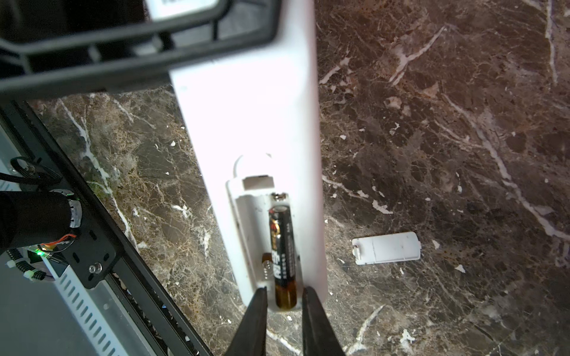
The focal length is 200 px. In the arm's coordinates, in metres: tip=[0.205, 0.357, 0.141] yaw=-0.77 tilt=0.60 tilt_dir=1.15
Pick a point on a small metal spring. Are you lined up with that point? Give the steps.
Small metal spring: at (266, 265)
Where the gripper would land if lowered straight down: (280, 298)
Offset right in the picture ~ -0.008 m
Offset up in the picture ~ 0.014 m
Picture right, in the arm's axes = (cos(yaw), sin(yaw)) = (cos(-0.77), sin(-0.77)) = (0.718, -0.696)
Picture up, in the arm's axes = (-sin(yaw), cos(yaw)) = (0.696, 0.718)
Move = offset right * picture right + offset up * picture up = -0.008 * (0.718, -0.696) + 0.014 * (0.696, 0.718) = (0.004, 0.016) m
New position = tip + move = (0.205, 0.357) + (0.004, 0.016) = (0.209, 0.373) m
Length of the move = sqrt(0.004**2 + 0.016**2) = 0.016 m
Lined up (within 0.02 m)? 0.016 < 0.02, so yes
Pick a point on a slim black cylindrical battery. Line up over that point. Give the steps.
Slim black cylindrical battery: at (282, 246)
Where the gripper would land if lowered straight down: (280, 298)
Offset right in the picture ~ 0.004 m
Offset up in the picture ~ 0.025 m
Picture right, in the arm's axes = (cos(yaw), sin(yaw)) = (cos(-0.77), sin(-0.77)) = (0.718, -0.696)
Picture up, in the arm's axes = (-sin(yaw), cos(yaw)) = (0.696, 0.718)
Move = offset right * picture right + offset up * picture up = 0.004 * (0.718, -0.696) + 0.025 * (0.696, 0.718) = (0.020, 0.015) m
New position = tip + move = (0.205, 0.357) + (0.020, 0.015) = (0.225, 0.372) m
Length of the move = sqrt(0.020**2 + 0.015**2) = 0.025 m
Lined up already (within 0.02 m)? 0.025 >= 0.02, so no
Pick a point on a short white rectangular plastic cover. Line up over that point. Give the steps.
Short white rectangular plastic cover: at (386, 248)
Where the gripper would land if lowered straight down: (280, 298)
Offset right in the picture ~ 0.080 m
Offset up in the picture ~ 0.001 m
Picture right, in the arm's axes = (cos(yaw), sin(yaw)) = (cos(-0.77), sin(-0.77)) = (0.718, -0.696)
Picture up, in the arm's axes = (-sin(yaw), cos(yaw)) = (0.696, 0.718)
Move = offset right * picture right + offset up * picture up = 0.080 * (0.718, -0.696) + 0.001 * (0.696, 0.718) = (0.058, -0.055) m
New position = tip + move = (0.205, 0.357) + (0.058, -0.055) = (0.263, 0.302) m
Length of the move = sqrt(0.058**2 + (-0.055)**2) = 0.080 m
Lined up already (within 0.02 m)? 0.080 >= 0.02, so no
